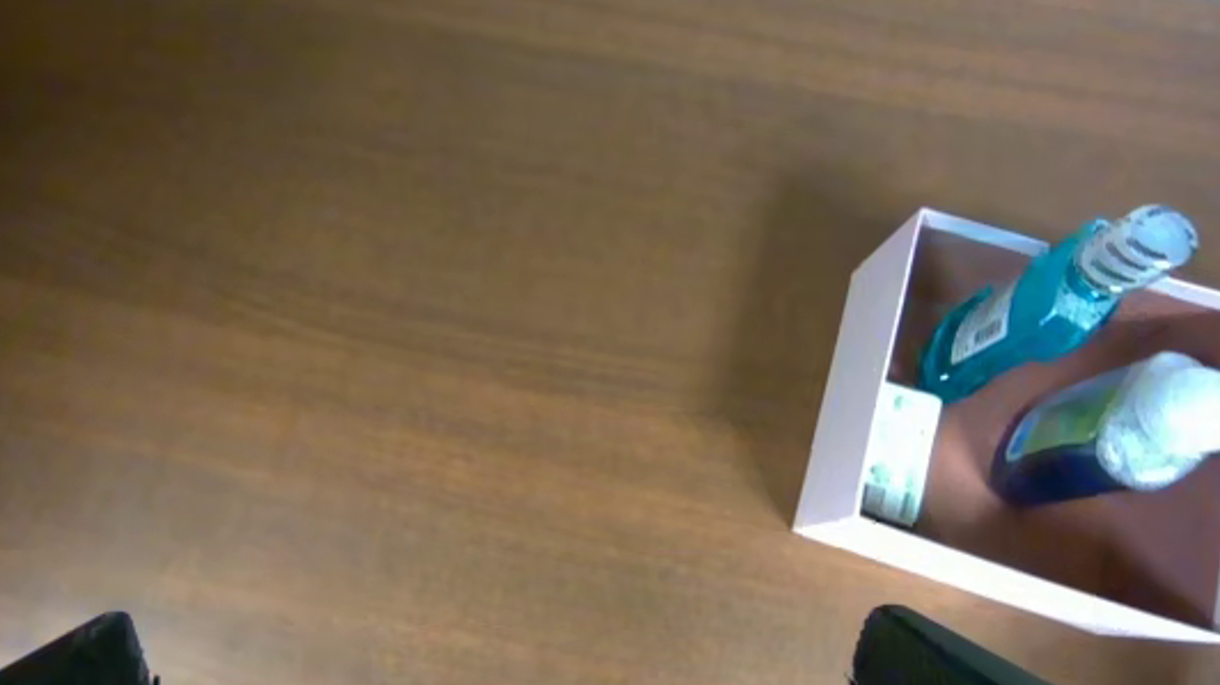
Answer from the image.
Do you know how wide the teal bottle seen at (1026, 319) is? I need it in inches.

1.9 inches or so.

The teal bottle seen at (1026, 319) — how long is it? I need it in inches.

I make the teal bottle seen at (1026, 319) about 6.9 inches.

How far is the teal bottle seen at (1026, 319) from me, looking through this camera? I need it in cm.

That's 38.8 centimeters.

